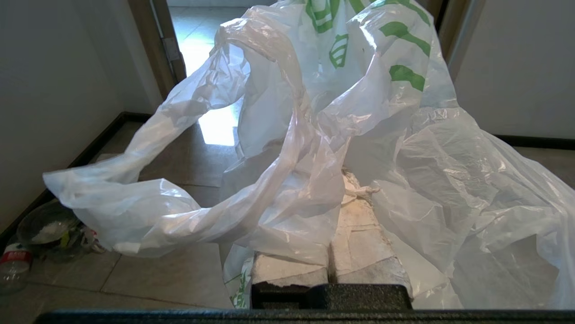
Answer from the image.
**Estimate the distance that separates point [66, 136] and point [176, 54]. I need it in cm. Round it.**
Looks like 58 cm.

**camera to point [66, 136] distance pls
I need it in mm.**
The depth is 1066 mm.

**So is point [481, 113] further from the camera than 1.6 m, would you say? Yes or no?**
no

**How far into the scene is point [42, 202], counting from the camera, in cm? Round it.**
The depth is 98 cm.

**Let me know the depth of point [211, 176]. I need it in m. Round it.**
Estimated at 1.09 m.

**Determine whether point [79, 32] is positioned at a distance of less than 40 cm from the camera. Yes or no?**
no

